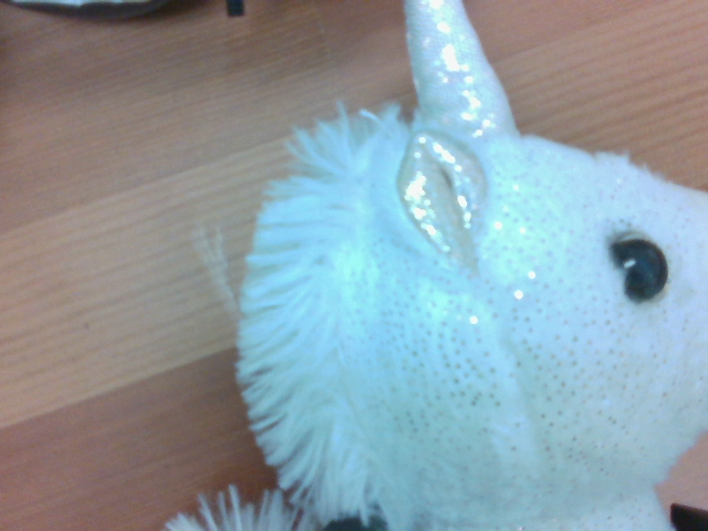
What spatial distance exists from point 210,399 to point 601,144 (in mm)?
112

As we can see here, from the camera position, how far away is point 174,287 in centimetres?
16.0

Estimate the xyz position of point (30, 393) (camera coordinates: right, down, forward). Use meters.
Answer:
(-0.076, 0.032, 0.159)

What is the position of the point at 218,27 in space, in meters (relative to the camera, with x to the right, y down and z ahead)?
(-0.033, -0.055, 0.161)

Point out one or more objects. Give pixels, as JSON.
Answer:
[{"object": "dark eye", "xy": [642, 269]}]

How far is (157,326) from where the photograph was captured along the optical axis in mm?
160

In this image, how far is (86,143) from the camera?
0.160m

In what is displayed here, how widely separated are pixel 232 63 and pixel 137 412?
0.086 metres

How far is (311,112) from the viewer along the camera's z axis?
0.524 feet

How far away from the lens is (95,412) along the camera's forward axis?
15.9 cm

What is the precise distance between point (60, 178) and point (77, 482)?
7.2 cm

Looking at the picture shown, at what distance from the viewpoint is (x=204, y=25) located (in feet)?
0.528

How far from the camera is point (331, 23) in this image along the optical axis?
16.1cm

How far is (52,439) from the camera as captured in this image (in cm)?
15.9

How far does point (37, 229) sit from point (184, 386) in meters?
0.051
